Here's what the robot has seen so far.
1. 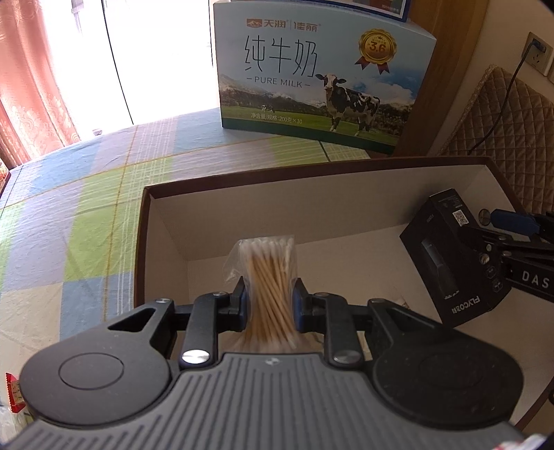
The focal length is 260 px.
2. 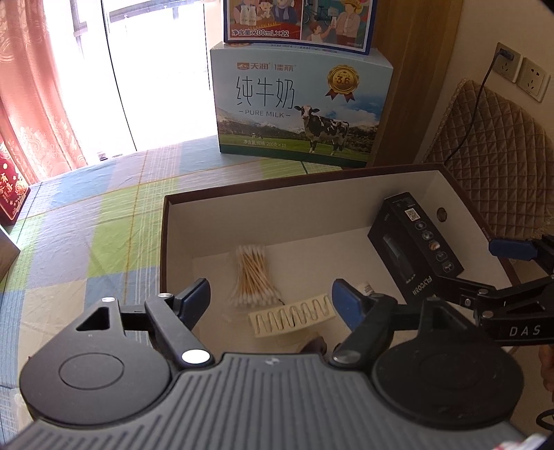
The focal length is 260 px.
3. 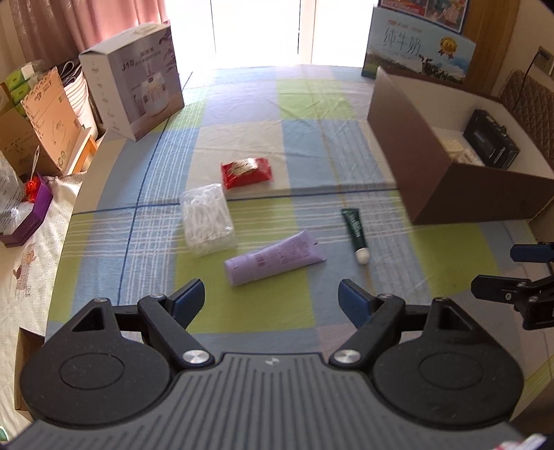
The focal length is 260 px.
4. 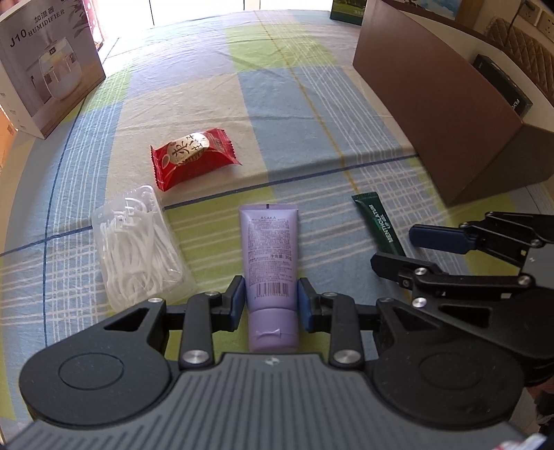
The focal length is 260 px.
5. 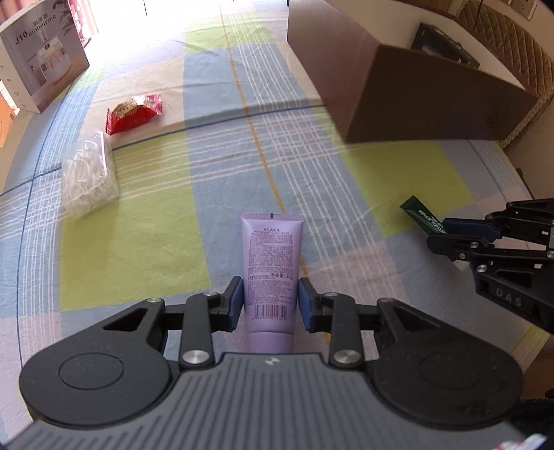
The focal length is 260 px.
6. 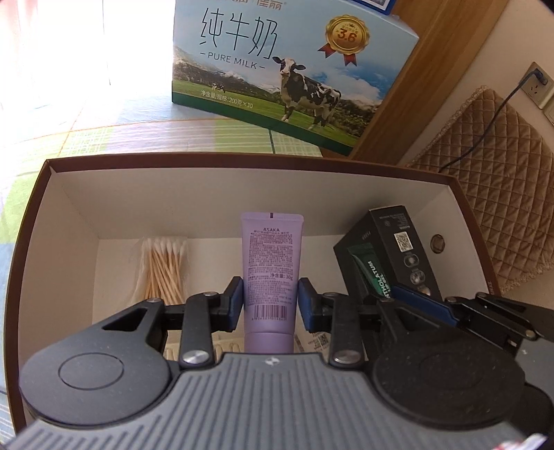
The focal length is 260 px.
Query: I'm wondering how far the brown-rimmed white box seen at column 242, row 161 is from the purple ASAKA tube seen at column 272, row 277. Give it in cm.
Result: 7.4
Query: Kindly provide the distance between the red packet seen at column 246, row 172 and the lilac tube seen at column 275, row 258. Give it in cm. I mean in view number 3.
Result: 12.8
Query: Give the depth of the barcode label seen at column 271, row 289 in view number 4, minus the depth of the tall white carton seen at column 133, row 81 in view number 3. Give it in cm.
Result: -19.9
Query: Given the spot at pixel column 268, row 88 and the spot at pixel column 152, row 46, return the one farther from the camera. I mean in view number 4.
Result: spot at pixel column 152, row 46
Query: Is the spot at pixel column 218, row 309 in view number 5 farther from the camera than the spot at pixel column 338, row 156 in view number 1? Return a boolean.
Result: False
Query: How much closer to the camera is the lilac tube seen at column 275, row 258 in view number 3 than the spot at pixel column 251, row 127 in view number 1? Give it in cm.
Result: 11.1
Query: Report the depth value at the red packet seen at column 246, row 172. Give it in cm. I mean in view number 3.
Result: 33.6
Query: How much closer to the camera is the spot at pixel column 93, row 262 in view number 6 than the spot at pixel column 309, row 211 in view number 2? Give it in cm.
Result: 10.4
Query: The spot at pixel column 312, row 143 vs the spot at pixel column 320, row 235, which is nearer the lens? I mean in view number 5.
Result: spot at pixel column 320, row 235
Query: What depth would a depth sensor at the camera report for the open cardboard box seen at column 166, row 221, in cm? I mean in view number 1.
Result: 19.4
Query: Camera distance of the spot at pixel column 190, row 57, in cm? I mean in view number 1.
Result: 119.6
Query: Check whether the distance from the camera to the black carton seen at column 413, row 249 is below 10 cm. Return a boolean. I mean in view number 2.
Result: False
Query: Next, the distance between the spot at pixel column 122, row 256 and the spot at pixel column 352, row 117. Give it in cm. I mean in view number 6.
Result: 30.9
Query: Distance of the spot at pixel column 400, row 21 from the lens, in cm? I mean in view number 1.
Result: 22.6
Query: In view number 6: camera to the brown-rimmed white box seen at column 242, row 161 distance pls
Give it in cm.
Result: 16.0
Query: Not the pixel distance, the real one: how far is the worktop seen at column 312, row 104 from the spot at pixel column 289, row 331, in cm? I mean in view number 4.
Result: 23.4
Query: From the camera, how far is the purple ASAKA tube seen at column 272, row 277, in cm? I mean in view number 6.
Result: 13.9
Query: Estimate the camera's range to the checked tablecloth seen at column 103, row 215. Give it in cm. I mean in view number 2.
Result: 37.6
